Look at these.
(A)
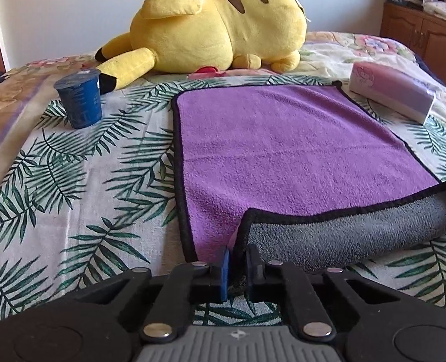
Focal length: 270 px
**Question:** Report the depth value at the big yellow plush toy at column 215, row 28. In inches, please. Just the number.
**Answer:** 18.8

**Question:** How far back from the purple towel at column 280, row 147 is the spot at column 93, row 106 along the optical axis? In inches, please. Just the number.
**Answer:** 1.7

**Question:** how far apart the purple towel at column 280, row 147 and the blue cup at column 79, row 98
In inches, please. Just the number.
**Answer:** 10.2

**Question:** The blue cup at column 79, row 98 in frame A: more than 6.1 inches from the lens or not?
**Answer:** Yes.

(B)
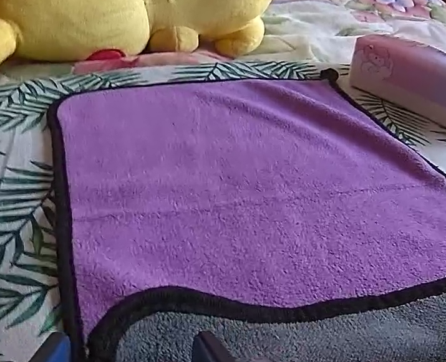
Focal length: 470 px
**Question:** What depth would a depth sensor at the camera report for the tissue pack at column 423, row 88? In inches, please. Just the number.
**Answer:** 17.2

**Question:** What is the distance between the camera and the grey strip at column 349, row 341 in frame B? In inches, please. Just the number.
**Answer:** 7.5

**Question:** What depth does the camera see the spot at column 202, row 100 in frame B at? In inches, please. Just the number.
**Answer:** 15.9

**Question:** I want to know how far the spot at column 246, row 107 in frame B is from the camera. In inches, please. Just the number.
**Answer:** 15.5

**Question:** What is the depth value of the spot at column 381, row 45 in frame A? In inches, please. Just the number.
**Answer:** 31.0

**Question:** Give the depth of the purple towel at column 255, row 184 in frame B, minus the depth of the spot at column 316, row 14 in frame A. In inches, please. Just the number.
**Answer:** -42.9

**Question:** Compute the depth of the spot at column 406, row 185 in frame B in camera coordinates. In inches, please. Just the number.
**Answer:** 12.8

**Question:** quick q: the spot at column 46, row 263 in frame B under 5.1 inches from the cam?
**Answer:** No.

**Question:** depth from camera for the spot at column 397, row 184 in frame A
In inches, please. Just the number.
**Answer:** 9.4

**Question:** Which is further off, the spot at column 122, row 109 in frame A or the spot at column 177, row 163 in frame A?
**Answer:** spot at column 122, row 109 in frame A

